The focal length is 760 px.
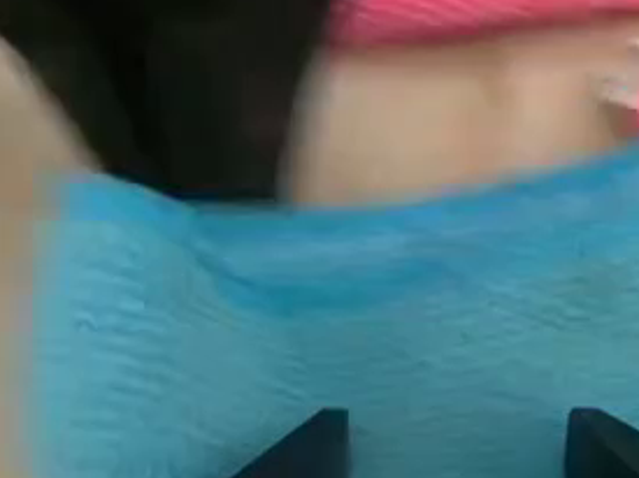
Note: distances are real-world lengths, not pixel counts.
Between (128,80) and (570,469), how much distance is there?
8.8 cm

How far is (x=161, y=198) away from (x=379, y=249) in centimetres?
3.9

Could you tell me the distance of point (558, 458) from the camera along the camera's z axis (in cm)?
11.5

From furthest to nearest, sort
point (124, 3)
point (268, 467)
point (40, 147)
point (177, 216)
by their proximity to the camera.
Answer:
point (40, 147)
point (177, 216)
point (124, 3)
point (268, 467)

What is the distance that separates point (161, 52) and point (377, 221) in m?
0.049

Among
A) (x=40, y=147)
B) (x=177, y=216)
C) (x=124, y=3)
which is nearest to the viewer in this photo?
(x=124, y=3)

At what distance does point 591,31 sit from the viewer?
18.6 centimetres

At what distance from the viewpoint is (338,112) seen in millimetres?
177

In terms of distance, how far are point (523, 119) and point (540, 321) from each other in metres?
0.061

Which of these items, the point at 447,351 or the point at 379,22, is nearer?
the point at 447,351

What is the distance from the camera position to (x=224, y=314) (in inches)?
5.23

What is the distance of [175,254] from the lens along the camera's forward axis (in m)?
0.135

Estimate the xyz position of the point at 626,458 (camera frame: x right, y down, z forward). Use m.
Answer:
(0.036, 0.025, 0.082)

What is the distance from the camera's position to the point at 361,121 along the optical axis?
17.5 centimetres

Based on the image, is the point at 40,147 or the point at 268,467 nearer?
the point at 268,467

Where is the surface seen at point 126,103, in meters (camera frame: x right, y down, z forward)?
(-0.030, -0.021, 0.125)

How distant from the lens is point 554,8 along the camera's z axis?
0.182m

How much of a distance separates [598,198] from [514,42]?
2.37 inches

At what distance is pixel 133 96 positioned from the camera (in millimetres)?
123

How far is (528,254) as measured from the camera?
0.445ft

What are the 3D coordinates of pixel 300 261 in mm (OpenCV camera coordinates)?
(-3, 4, 138)

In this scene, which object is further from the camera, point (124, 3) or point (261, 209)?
point (261, 209)

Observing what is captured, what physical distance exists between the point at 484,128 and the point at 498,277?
4.9cm
